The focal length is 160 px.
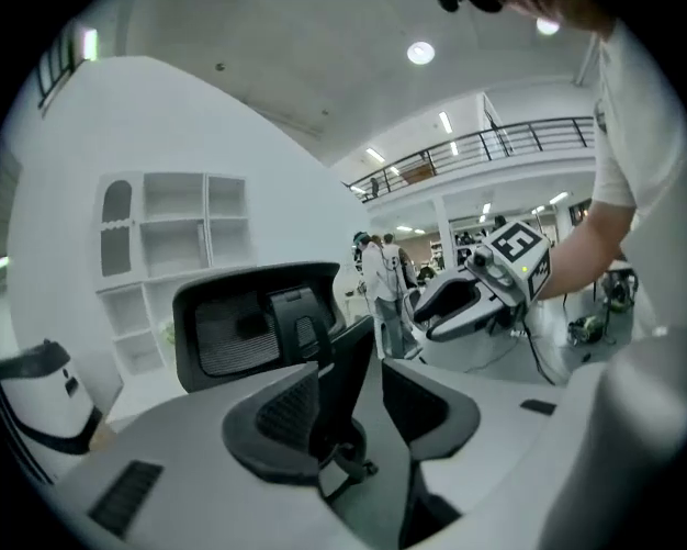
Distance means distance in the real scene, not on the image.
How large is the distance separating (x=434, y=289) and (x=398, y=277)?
48.57 inches

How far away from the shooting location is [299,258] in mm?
1335

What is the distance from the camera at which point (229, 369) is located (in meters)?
0.189

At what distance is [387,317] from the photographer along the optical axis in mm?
1564

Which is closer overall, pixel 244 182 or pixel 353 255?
pixel 244 182

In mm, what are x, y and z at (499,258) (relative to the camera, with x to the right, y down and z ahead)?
(228, -24, 186)

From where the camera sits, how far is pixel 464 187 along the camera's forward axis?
2.546 metres

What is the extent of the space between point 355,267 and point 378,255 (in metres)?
0.528

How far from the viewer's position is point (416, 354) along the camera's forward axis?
1.494m

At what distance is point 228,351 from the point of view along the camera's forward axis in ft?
0.647

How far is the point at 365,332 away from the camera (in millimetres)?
372

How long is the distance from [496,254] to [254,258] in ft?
3.860

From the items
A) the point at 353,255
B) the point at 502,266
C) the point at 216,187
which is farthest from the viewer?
the point at 353,255

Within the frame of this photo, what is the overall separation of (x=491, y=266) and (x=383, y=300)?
1.339m

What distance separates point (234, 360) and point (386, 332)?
161.6cm

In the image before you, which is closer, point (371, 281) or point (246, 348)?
point (246, 348)

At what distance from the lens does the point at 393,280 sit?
1.435 meters

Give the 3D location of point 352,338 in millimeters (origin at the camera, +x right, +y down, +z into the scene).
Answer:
(19, 132, 329)

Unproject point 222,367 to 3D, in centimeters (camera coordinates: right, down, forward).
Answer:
(-17.1, 12.9, 18.5)

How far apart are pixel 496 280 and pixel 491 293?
0.025 m

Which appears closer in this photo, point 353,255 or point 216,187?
point 216,187

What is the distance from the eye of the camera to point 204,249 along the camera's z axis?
2.567 feet

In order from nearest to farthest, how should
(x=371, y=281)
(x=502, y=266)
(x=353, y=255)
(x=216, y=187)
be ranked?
(x=502, y=266) < (x=216, y=187) < (x=371, y=281) < (x=353, y=255)
